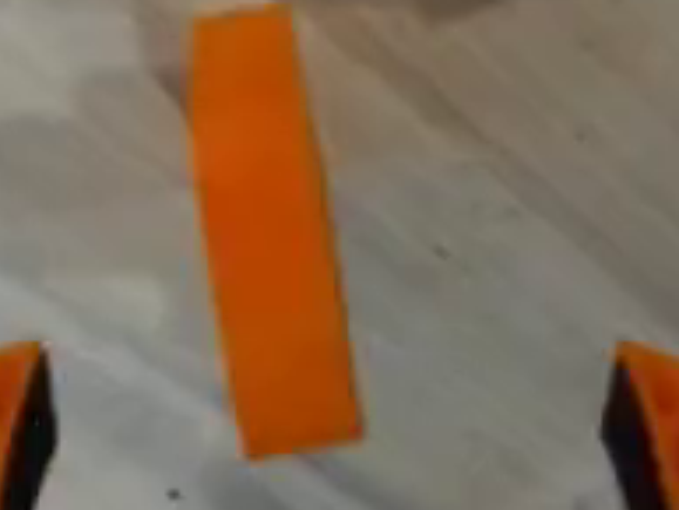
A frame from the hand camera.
I'd like to know how much farther the surface at (540, 448) is than the surface at (300, 307) from where the camera is.
=> Around 0.121 meters.
I'd like to know how much farther the surface at (160, 5) is than the surface at (293, 339) from where the camera is.
=> Around 0.055 meters.
I'd like to know how much farther the surface at (395, 304) is than the surface at (79, 15) from where the camera is.
=> Around 0.041 meters.
The surface at (603, 258): less than 0.7 meters from camera? (yes/no)
=> Yes.
